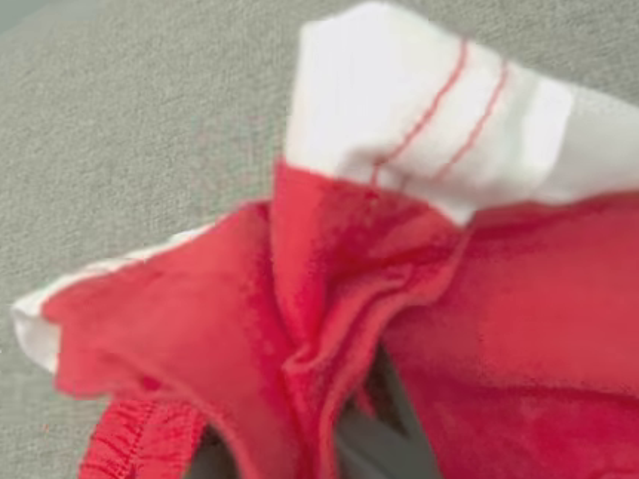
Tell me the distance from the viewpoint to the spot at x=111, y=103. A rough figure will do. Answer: 31cm.
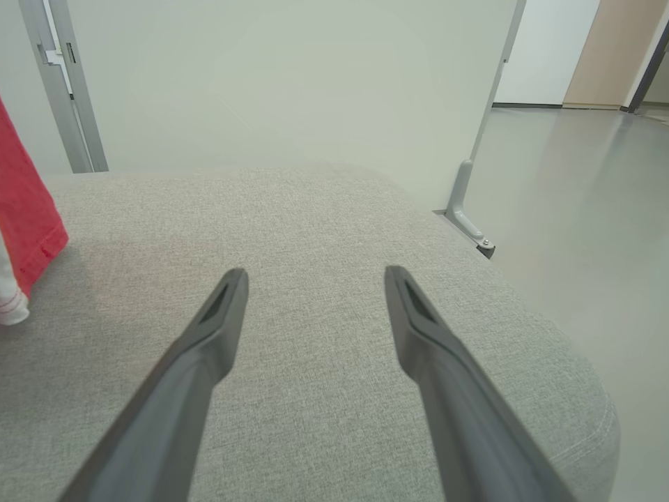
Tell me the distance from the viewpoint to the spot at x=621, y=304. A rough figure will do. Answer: 98cm.
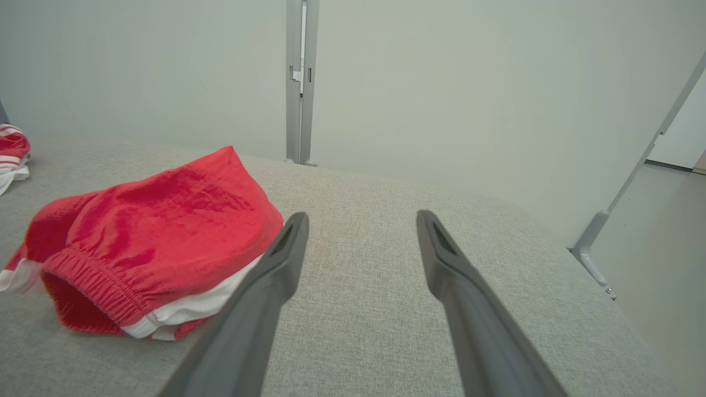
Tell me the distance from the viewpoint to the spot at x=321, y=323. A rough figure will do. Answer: 23cm.
